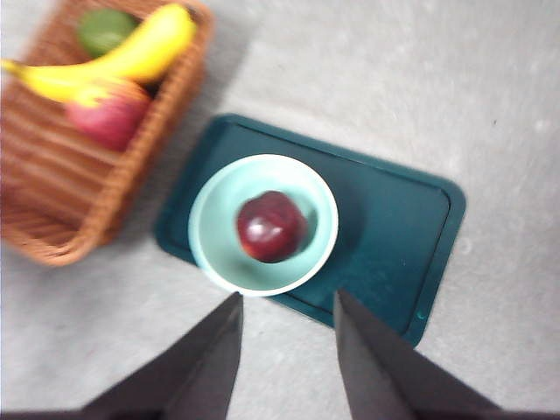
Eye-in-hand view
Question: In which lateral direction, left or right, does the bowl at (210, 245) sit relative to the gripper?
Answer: Left, judging by the image.

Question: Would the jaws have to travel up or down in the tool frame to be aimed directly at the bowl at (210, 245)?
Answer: Shift down.

